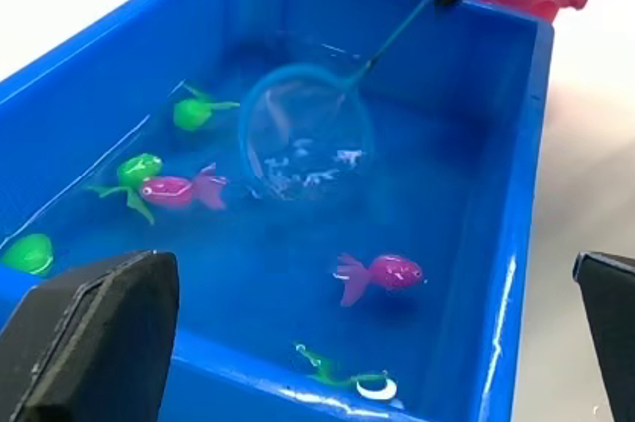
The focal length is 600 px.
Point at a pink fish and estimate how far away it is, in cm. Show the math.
Location: (170, 192)
Edge pixels: (142, 186), (224, 186)
Size in pixels = 224 − 142 = 82 px
Real size ≈ 3.7 cm
Distance from the camera = focal length × real size ÷ size in pixels = 600 × 3.7 ÷ 82 = 27.1 cm
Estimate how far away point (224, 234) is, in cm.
26.6
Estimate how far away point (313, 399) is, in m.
0.146
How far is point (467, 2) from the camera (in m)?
0.321
